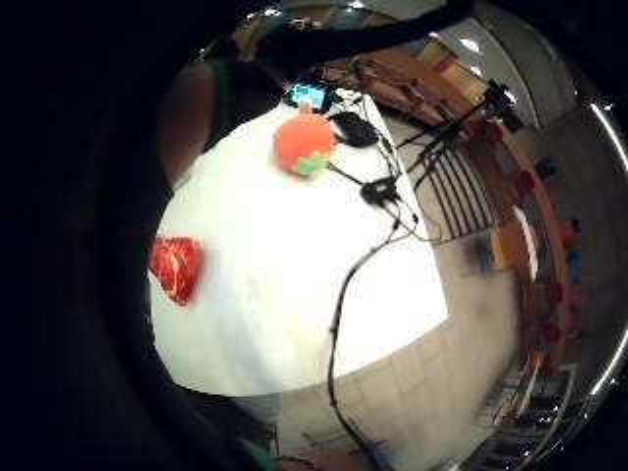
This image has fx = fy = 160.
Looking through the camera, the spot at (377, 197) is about 32.5 cm away.
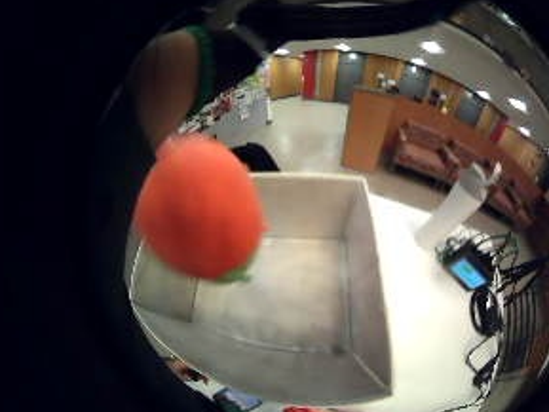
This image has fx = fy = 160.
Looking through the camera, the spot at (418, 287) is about 23.1 cm away.
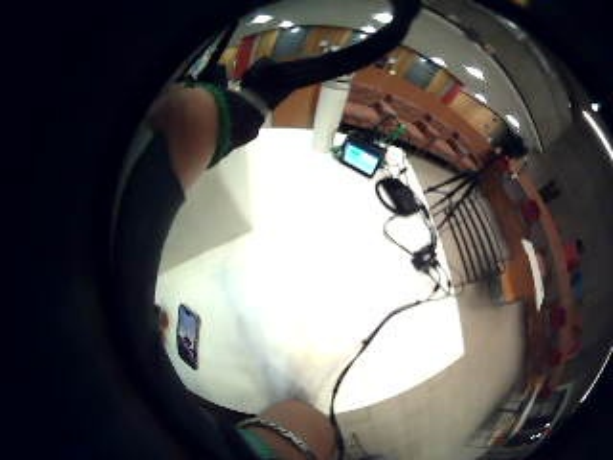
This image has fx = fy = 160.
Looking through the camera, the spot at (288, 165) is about 42.8 cm away.
